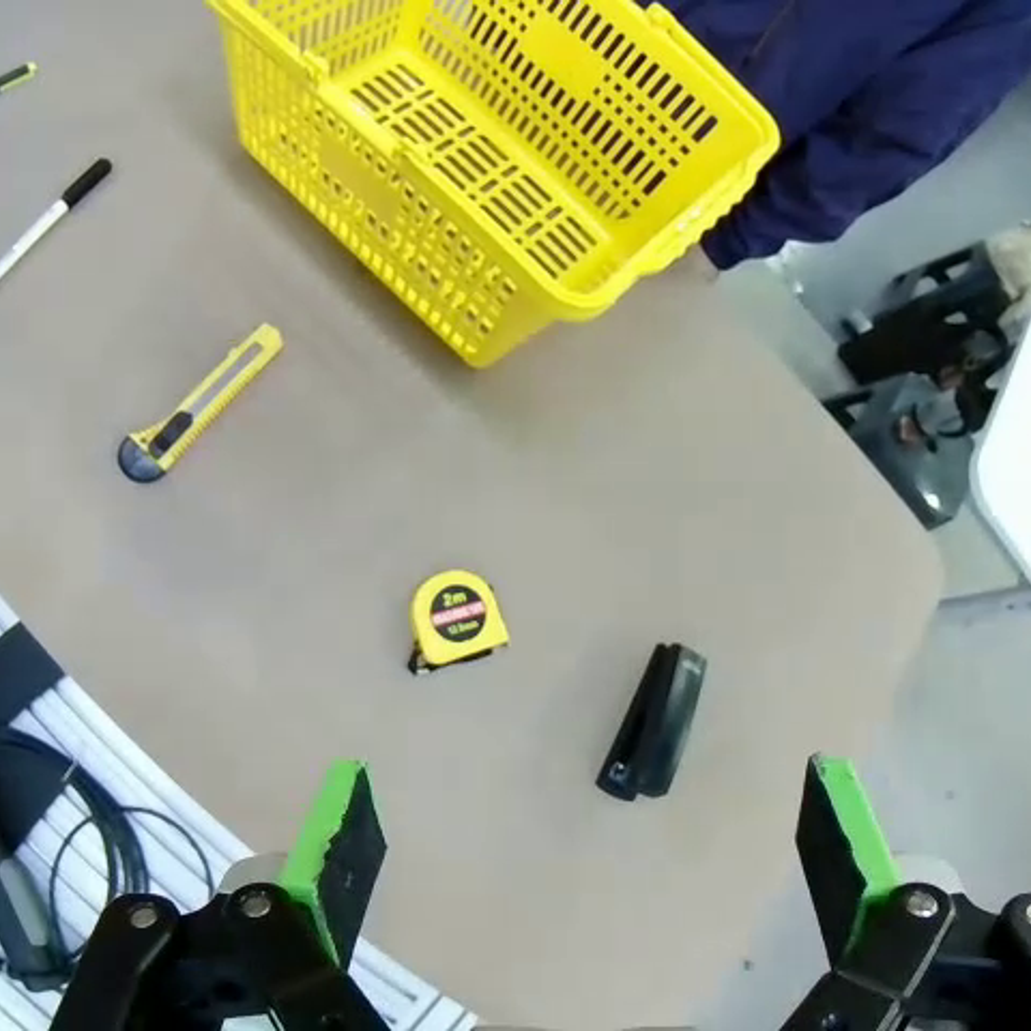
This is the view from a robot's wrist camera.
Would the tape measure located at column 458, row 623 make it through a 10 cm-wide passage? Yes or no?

Yes

